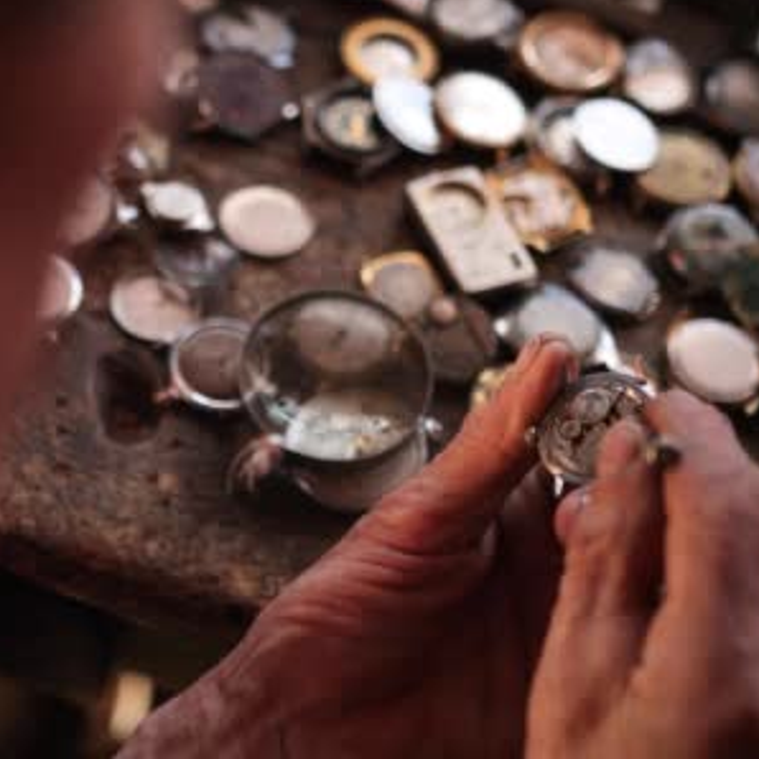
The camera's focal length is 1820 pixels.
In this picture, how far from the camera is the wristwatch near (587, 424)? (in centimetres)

The camera sees the wristwatch near (587, 424) at a depth of 48.0 cm.

